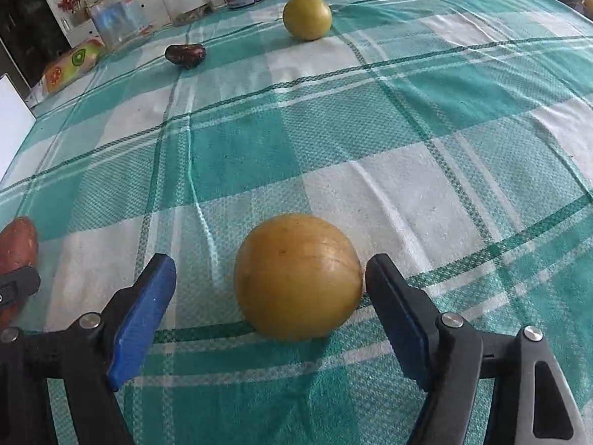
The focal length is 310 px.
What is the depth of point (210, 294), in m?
0.135
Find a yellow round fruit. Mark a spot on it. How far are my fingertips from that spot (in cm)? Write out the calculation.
Where the fingertips would meet: at (271, 261), depth ≈ 12.9 cm
Yellow round fruit: at (298, 275), depth ≈ 9.4 cm
Forward = object depth − fingertip depth = 9.4 − 12.9 = -3.5 cm
Right of the fingertips ≈ 0.8 cm
Down from the fingertips ≈ -0.5 cm
Straight-line distance = √(forward² + right² + down²) = √((-3.5)² + 0.8² + (-0.5)²) = 3.6 cm
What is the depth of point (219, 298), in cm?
13.3
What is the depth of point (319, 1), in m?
0.268
